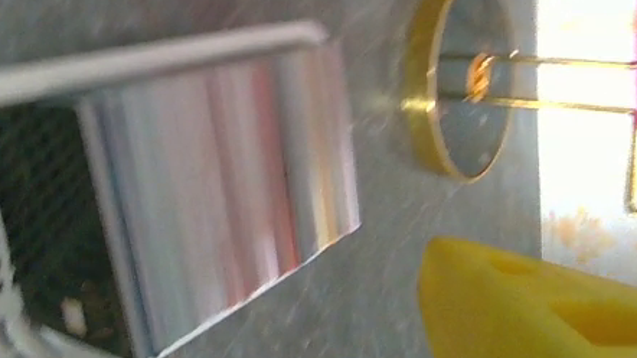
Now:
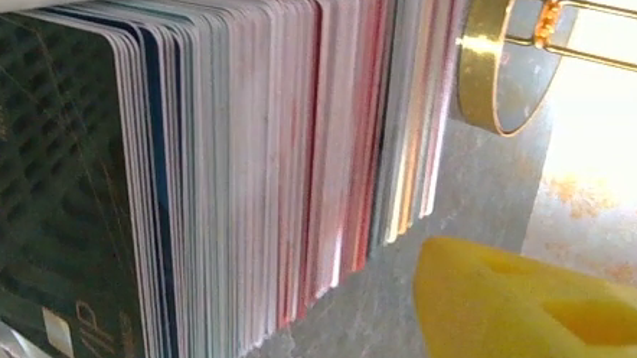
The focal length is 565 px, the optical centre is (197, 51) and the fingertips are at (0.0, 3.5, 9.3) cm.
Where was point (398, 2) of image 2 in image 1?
[279, 69]
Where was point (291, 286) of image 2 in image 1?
[233, 273]
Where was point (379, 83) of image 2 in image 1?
[276, 126]
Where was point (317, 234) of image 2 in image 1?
[248, 236]
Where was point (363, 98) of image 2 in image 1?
[265, 138]
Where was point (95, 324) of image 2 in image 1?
[95, 304]
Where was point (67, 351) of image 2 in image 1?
[80, 330]
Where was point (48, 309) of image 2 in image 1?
[66, 304]
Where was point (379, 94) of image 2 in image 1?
[278, 135]
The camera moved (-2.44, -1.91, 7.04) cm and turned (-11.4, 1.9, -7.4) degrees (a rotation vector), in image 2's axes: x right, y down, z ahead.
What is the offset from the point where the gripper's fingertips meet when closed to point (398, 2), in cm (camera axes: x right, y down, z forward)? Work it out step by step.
Same point in image 1: (279, 69)
Lens distortion: small
Without the rotation = (279, 69) rotated by (11.4, -1.9, 7.4) degrees = (265, -34)
Shift in x = 265 - 398 = -133 px
Pixels from centre = 265 - 197 = 68 px
Depth = (focal length · move right - pixels from centre · move ahead) / shift = (565 · (-2.44) - 68 · 7.04) / (-133) = (-1378.6 - 478.72) / (-133) = -1857.32 / (-133) = 14.0 cm
Right of the camera = (x - centre x) · depth / focal length = (398 - 197) · 14.0 / 565 = 5.0 cm
Down from the camera = (y - centre y) · depth / focal length = (2 - 51) · 14.0 / 565 = -1.2 cm
Offset = (right, down, depth) - fingertips = (5.0, -1.2, 14.0) - (0.0, 3.5, 9.3) = (5.0, -4.7, 4.7) cm
Would closing now pinch that exact spot? no
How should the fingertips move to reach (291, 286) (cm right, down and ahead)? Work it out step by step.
Same point in image 1: (233, 273)
Lens distortion: small
Without the rotation = (233, 273) rotated by (11.4, -1.9, 7.4) degrees = (192, 153)
Shift in y = 153 - 286 = -133 px
Pixels from centre = 153 - 51 = 102 px
Depth = (focal length · move down - pixels from centre · move ahead) / shift = (565 · (-1.91) - 102 · 7.04) / (-133) = (-1079.15 - 718.08) / (-133) = -1797.23 / (-133) = 13.5 cm
Right of the camera = (x - centre x) · depth / focal length = (291 - 197) · 13.5 / 565 = 2.2 cm
Down from the camera = (y - centre y) · depth / focal length = (286 - 51) · 13.5 / 565 = 5.6 cm
Offset = (right, down, depth) - fingertips = (2.2, 5.6, 13.5) - (0.0, 3.5, 9.3) = (2.2, 2.1, 4.2) cm
Would closing now pinch that exact spot? no
